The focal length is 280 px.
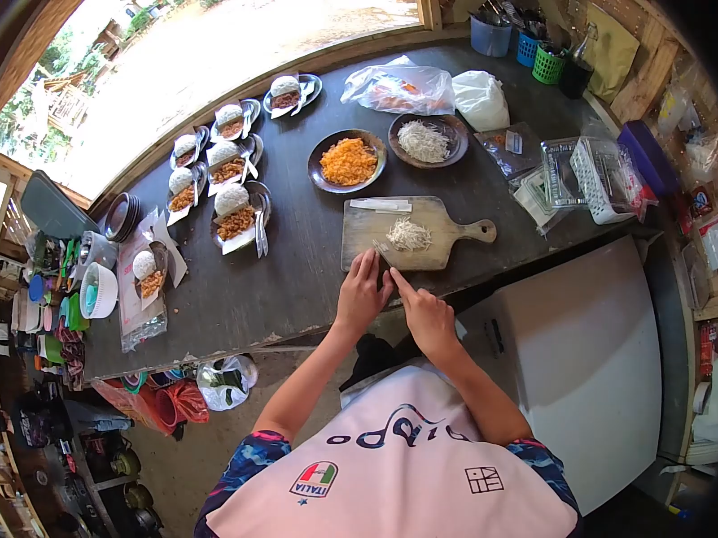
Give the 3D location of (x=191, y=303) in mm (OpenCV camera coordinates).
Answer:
(-451, 89, 643)

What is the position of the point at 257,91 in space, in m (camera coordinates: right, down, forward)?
(-0.334, -0.617, 0.756)

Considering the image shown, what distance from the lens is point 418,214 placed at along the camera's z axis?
1.821 ft

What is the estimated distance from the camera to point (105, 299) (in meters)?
0.641

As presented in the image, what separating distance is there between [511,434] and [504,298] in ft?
1.070

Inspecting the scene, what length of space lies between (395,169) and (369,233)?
18.3 centimetres

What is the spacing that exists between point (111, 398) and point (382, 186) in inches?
73.85

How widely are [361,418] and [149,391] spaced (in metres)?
1.787

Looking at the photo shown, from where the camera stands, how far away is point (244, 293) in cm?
60.7

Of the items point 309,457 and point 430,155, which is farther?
point 430,155

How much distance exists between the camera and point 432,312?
1.399 ft

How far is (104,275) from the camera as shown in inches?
25.53

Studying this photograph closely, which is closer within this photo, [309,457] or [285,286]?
[309,457]

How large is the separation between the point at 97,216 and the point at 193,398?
3.732ft

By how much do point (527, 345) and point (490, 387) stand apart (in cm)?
26.3

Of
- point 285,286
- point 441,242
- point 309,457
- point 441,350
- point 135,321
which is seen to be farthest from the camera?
point 135,321

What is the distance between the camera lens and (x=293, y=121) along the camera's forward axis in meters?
0.703

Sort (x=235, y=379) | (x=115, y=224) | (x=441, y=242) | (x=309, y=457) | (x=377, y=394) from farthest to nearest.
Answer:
(x=235, y=379) > (x=115, y=224) > (x=441, y=242) > (x=377, y=394) > (x=309, y=457)

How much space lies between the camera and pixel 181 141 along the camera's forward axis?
77.5cm

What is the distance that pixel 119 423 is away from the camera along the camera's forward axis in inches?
60.96

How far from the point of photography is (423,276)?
536 millimetres

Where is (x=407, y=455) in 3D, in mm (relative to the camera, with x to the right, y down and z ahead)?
(58, 205, 251)
